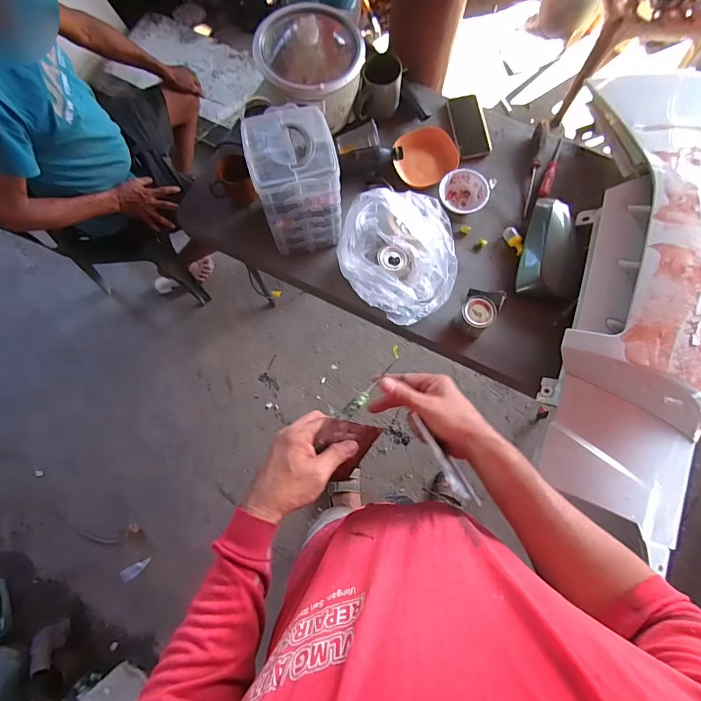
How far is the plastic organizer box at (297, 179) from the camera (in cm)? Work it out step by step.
Edges: (278, 106), (315, 251)
Real span across the view ≈ 29.8 cm
Span in pixels = √((315 - 278)² + (251 - 106)²) = 150 px
Focal length ≈ 390 px
Depth = focal length · real span / span in pixels = 390 · 29.8 / 150 = 77.5 cm
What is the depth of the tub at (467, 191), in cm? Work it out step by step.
Edges: (438, 190), (491, 190)
Real span across the view ≈ 12.1 cm
Span in pixels = 491 - 438 = 53 px
Depth = focal length · real span / span in pixels = 390 · 12.1 / 53 = 89.0 cm
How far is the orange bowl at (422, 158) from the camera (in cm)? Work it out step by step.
Edges: (393, 161), (460, 161)
Real span across the view ≈ 15.6 cm
Span in pixels = 460 - 393 = 67 px
Depth = focal length · real span / span in pixels = 390 · 15.6 / 67 = 90.8 cm
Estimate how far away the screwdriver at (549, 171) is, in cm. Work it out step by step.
Edges: (561, 140), (541, 197)
Real span across the view ≈ 14.2 cm
Span in pixels = √((561 - 541)² + (197 - 140)²) = 60 px
Depth = focal length · real span / span in pixels = 390 · 14.2 / 60 = 92.3 cm
